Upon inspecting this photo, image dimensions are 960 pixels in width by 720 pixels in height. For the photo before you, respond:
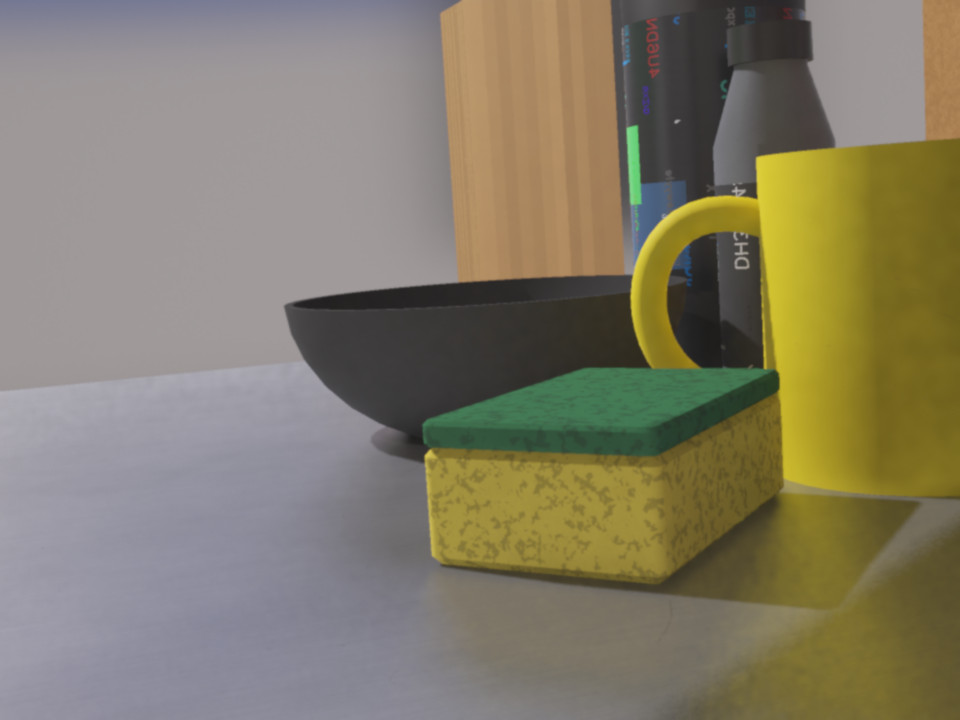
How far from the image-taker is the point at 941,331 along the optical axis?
30.7cm

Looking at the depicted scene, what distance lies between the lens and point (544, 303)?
38.6 cm

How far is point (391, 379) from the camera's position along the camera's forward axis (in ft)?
1.32

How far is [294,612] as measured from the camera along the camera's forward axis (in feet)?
0.83

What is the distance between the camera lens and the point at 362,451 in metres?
0.42

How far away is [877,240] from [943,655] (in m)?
0.13

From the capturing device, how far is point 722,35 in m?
0.49

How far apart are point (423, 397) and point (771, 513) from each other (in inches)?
5.27

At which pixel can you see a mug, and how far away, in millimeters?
(844,309), 317 millimeters

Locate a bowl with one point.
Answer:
(466,343)

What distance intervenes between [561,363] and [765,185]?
90mm

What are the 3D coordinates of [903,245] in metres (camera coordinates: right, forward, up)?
(0.103, 0.307, 0.028)

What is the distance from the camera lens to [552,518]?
263 mm

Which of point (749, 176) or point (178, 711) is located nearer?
point (178, 711)

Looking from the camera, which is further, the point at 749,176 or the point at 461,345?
the point at 749,176

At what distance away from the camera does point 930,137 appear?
254.9 cm

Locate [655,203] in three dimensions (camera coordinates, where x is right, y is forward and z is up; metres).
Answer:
(0.072, 0.516, 0.064)

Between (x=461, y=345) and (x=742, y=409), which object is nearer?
(x=742, y=409)
